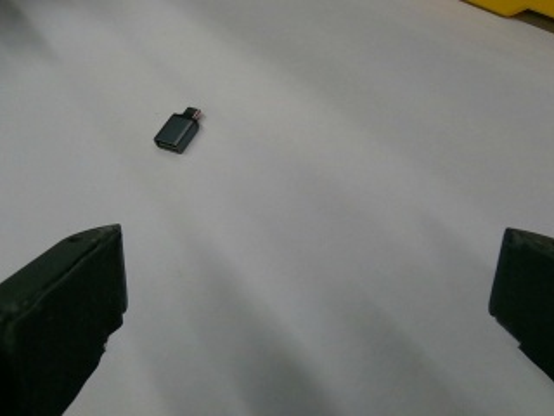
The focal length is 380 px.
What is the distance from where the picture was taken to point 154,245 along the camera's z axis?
0.510 feet

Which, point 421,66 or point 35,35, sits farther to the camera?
point 35,35

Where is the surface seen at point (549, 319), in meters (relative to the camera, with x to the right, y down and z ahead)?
(0.054, 0.022, 0.075)

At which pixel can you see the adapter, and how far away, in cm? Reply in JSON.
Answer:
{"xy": [179, 132], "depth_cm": 17.8}

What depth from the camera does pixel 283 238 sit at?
0.15m

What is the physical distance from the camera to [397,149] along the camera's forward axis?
0.561 ft

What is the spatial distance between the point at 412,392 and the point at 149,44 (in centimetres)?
23.2

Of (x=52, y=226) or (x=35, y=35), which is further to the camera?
(x=35, y=35)

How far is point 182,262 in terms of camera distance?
0.15 metres

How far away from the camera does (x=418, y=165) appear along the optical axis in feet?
0.54

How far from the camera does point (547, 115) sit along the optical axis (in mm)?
175

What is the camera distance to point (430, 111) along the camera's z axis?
182 mm

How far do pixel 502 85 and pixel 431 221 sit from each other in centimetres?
9.1

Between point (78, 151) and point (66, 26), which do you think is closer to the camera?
point (78, 151)

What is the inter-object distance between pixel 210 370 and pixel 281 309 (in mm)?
32

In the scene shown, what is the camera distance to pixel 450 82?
0.628 ft

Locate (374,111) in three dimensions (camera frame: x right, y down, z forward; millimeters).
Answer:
(48, -47, 185)
